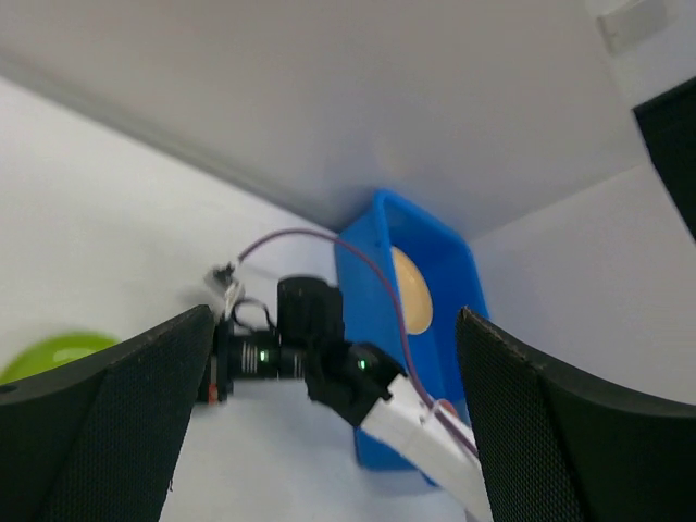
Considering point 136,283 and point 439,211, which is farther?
point 439,211

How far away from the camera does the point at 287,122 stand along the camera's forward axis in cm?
63.6

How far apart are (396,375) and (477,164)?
477mm

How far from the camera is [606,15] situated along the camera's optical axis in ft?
1.848

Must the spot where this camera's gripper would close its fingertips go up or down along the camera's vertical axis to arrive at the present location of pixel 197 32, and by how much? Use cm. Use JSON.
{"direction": "up", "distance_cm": 28.9}

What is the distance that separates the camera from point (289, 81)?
0.569 m

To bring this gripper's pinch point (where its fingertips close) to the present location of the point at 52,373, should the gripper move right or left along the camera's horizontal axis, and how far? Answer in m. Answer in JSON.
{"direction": "left", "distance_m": 0.055}

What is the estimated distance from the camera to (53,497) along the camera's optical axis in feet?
0.236

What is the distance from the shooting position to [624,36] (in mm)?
597

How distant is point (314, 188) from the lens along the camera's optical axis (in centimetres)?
79.3

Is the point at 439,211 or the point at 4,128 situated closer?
the point at 4,128

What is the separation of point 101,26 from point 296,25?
21.8 cm

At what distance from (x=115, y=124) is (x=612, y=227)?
0.892 meters

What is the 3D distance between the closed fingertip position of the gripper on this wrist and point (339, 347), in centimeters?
32.8

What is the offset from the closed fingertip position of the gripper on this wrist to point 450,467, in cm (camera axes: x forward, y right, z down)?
(26.8, 10.7, 18.2)

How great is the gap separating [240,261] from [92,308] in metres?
0.219

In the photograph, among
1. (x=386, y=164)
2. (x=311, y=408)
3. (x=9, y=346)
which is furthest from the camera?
(x=386, y=164)

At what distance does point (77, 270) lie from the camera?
0.471m

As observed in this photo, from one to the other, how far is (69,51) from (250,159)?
0.276 m

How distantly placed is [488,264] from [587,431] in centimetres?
97.9

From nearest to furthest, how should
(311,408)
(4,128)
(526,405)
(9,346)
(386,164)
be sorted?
(526,405), (9,346), (4,128), (311,408), (386,164)

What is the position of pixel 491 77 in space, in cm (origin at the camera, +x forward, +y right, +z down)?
(59.6, 20.1, -26.3)

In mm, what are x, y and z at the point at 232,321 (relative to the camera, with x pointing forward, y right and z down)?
(484, -131, 64)

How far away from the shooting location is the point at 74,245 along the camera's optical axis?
478 mm

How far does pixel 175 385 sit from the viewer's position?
0.117 metres

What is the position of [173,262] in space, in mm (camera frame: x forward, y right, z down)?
(568, -233, -3)

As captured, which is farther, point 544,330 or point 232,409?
point 544,330
